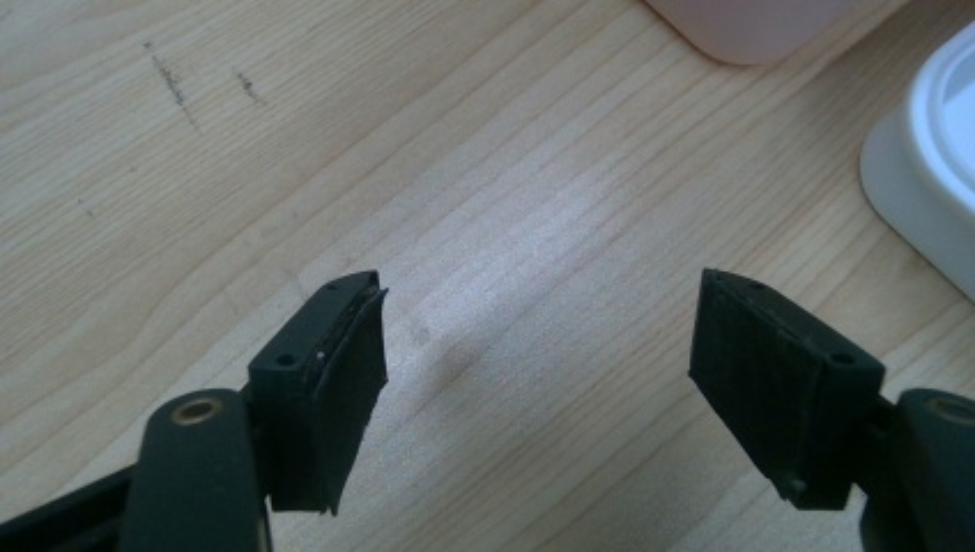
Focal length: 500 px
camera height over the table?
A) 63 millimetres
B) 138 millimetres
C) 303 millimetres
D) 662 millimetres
B) 138 millimetres
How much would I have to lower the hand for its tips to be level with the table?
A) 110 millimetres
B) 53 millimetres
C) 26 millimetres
C) 26 millimetres
